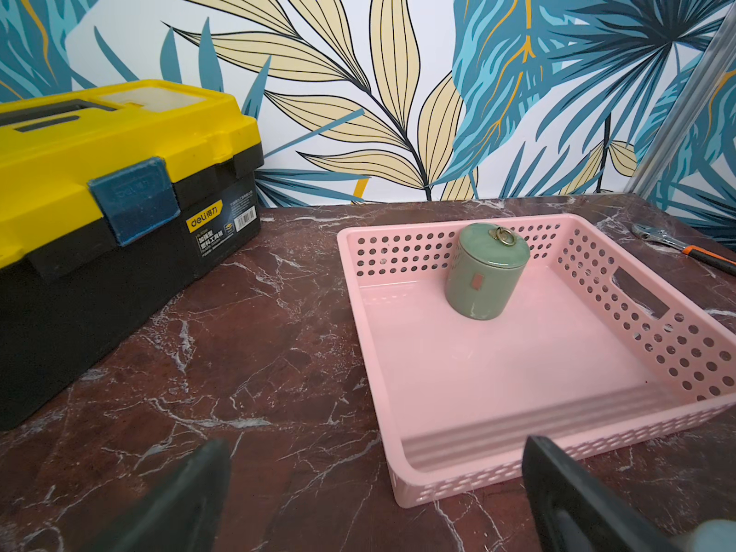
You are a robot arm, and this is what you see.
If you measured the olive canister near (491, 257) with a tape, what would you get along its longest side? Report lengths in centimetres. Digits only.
10.8
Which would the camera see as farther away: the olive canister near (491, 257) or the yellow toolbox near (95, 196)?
olive canister
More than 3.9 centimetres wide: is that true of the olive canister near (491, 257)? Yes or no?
Yes.
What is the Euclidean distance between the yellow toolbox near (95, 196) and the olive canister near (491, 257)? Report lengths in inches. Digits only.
14.3
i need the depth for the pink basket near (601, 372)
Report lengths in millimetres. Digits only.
341
